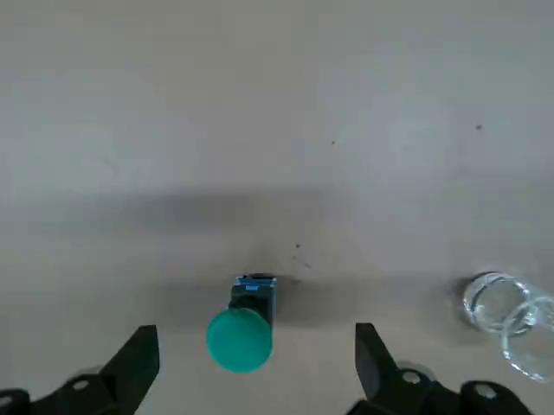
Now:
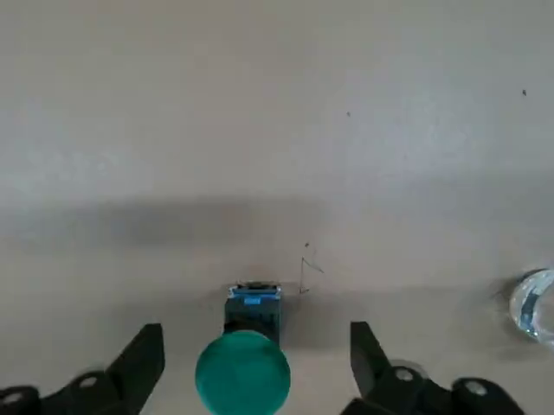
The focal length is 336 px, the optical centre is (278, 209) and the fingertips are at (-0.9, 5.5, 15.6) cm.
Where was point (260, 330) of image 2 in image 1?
[254, 309]
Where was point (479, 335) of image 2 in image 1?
[437, 323]
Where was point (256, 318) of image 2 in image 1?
[252, 300]
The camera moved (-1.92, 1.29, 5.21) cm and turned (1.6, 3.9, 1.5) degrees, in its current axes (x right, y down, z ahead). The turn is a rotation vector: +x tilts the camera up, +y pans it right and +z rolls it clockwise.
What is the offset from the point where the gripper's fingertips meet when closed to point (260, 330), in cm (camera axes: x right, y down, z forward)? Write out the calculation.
Match in image 1: (254, 309)
Lens distortion: small
Without the rotation = (254, 309) rotated by (-1.6, -3.9, -1.5) degrees = (233, 321)
Parallax in x = 233 - 260 = -27 px
Pixels from centre = 233 - 278 = -45 px
Depth = (focal length * move right - pixels from centre * move ahead) / parallax = (336 * (-1.92) - (-45) * 5.21) / (-27) = (-645.12 - (-234.45)) / (-27) = -410.67 / (-27) = 15.2 cm
Right of the camera = (x - centre x) * depth / focal length = (260 - 278) * 15.2 / 336 = -0.8 cm
Down from the camera = (y - centre y) * depth / focal length = (330 - 209) * 15.2 / 336 = 5.5 cm
Offset = (right, down, depth) - fingertips = (-0.8, 5.5, 15.2) - (-0.9, 5.5, 15.6) = (0.1, 0.0, -0.4) cm
Would the fingertips close on that exact spot? yes
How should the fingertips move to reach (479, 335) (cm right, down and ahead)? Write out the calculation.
Match in image 1: (437, 323)
Lens distortion: small
Without the rotation = (437, 323) rotated by (-1.6, -3.9, -1.5) degrees = (414, 326)
Parallax in x = 414 - 479 = -65 px
Pixels from centre = 414 - 278 = 136 px
Depth = (focal length * move right - pixels from centre * move ahead) / parallax = (336 * (-1.92) - 136 * 5.21) / (-65) = (-645.12 - 708.56) / (-65) = -1353.68 / (-65) = 20.8 cm
Right of the camera ≈ 12.6 cm
Down from the camera ≈ 7.9 cm
Offset = (right, down, depth) - fingertips = (12.6, 7.9, 20.8) - (-0.9, 5.5, 15.6) = (13.5, 2.4, 5.2) cm
Would the fingertips close on that exact spot? no
